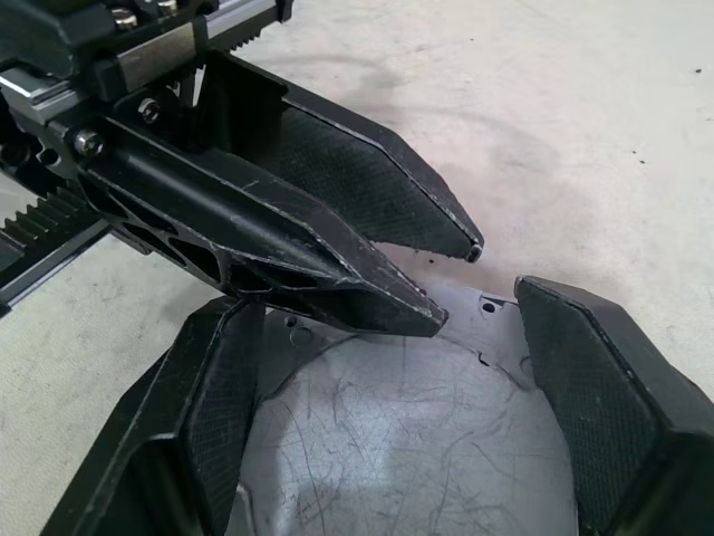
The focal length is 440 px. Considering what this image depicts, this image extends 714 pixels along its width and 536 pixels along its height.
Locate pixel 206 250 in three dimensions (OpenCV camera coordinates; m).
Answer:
(-0.028, -0.003, 0.084)

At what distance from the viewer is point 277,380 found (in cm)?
9.6

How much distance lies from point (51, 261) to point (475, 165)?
0.455 ft

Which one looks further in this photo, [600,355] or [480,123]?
[480,123]

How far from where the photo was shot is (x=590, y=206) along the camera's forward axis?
0.152 metres

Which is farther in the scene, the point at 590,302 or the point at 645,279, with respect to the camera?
the point at 645,279

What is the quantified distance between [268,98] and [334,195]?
2.6 centimetres

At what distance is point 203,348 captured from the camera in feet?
0.232

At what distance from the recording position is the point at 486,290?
0.433 feet

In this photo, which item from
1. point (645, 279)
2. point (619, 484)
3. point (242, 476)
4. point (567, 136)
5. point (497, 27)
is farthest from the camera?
point (497, 27)

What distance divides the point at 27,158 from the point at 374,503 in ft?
0.329

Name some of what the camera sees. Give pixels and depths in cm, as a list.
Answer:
- lid (423,447): 8.5 cm

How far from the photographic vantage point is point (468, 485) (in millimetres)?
80

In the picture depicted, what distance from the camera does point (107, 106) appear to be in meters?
0.083

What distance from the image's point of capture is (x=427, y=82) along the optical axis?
20.2 centimetres

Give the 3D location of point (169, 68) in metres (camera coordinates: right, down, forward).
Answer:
(-0.038, -0.041, 0.090)

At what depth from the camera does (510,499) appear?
0.078 metres

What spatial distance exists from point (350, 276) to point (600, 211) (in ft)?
0.372
